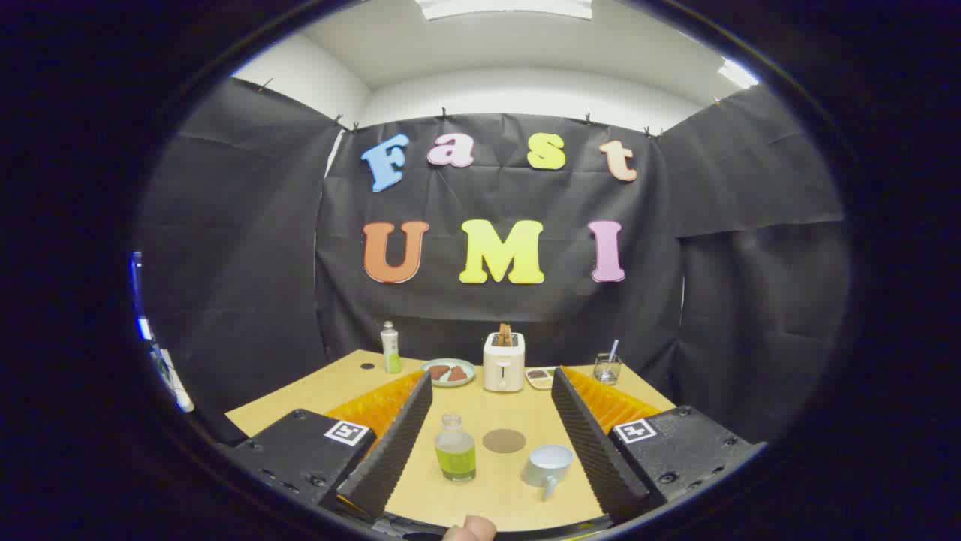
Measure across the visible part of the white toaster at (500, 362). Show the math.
Physical span ≈ 12.0 cm
Opposite edges: (483, 362), (524, 362)
Span in pixels = 524 − 483 = 41 px
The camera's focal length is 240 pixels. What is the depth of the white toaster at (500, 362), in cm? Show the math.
Distance from the camera = focal length × physical span / span in pixels = 240 × 12.0 / 41 = 70.2 cm
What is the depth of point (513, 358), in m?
0.665
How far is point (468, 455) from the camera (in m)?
0.257
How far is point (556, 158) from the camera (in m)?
1.013
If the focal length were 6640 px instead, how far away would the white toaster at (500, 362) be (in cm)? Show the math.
Distance from the camera = focal length × physical span / span in pixels = 6640 × 12.0 / 41 = 1943.4 cm
